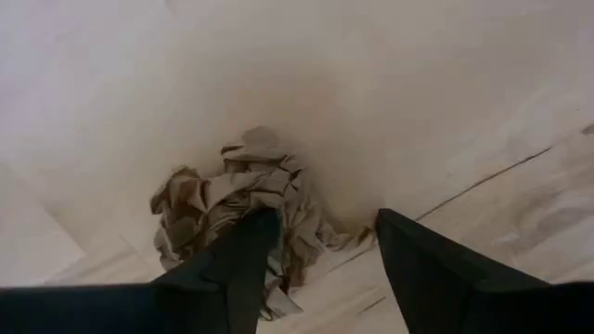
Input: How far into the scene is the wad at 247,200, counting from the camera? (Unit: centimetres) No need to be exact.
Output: 10
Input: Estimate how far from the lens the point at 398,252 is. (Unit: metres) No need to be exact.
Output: 0.09
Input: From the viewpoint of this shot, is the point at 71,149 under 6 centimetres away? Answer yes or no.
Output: No
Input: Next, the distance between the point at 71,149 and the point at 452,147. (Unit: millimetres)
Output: 122
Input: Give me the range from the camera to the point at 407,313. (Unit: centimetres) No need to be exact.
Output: 8
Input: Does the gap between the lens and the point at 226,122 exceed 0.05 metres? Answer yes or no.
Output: Yes
